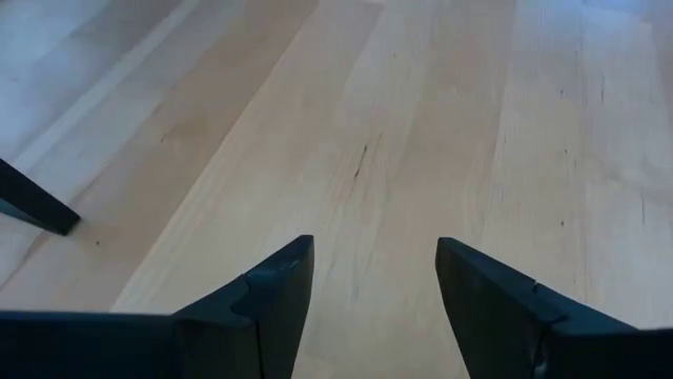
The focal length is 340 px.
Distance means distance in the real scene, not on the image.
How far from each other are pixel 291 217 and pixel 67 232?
99mm

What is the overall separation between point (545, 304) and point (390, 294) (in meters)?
0.081

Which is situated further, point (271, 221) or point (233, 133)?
point (233, 133)

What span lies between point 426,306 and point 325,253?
0.047m

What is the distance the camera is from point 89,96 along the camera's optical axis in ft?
0.623

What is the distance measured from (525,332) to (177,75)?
0.212 m

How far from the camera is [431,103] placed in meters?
0.194

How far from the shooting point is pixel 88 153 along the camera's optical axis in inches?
6.72

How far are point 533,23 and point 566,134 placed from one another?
9.9 cm

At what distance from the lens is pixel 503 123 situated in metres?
0.188

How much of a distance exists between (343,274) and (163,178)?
9.9 cm

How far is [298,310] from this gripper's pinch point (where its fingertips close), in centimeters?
3.2

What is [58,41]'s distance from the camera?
0.697ft

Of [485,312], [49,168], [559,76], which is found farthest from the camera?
[559,76]

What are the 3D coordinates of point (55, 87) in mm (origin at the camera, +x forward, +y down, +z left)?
(192, -61, 162)

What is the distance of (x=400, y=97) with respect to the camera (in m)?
0.196

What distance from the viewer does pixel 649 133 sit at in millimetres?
188

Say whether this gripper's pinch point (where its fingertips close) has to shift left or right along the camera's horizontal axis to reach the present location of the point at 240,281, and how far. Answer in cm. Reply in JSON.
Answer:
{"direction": "left", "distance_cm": 3.1}

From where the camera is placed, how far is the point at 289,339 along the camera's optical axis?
0.081m

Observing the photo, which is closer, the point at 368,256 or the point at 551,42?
the point at 368,256

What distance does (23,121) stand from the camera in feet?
0.589

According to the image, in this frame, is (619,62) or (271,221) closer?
(271,221)

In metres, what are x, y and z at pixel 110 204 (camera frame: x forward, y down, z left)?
(0.157, 0.005, 0.106)

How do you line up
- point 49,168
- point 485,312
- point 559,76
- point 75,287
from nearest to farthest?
point 485,312 → point 75,287 → point 49,168 → point 559,76

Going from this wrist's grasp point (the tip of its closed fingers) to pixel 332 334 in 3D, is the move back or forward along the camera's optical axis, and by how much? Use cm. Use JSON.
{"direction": "forward", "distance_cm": 2.3}

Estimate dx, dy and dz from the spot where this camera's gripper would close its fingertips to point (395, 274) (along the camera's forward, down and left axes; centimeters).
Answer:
(3.5, 1.5, -1.4)

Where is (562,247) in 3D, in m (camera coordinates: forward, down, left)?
(0.152, 0.024, -0.100)
